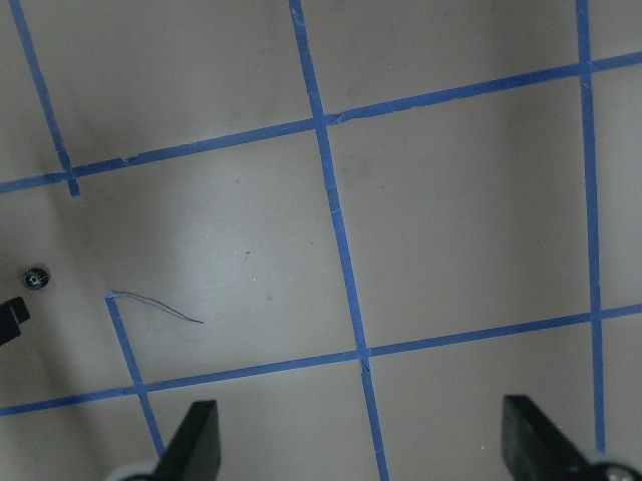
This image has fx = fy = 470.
Q: Depth reading at the spot at pixel (134, 424)?
A: 52.0 centimetres
Q: Need to know the nearer one: the spot at pixel (419, 466) or the spot at pixel (522, 464).
A: the spot at pixel (522, 464)
Q: Is the spot at pixel (157, 359) less than 75 centimetres out from the lens?
A: yes
Q: Distance, the spot at pixel (229, 343) to the spot at pixel (522, 464)?
A: 39.3 centimetres
Q: depth from camera for the spot at pixel (131, 227)
A: 45.9 centimetres
Q: Is the spot at pixel (275, 423) more distant from the camera than 100 centimetres?
A: no
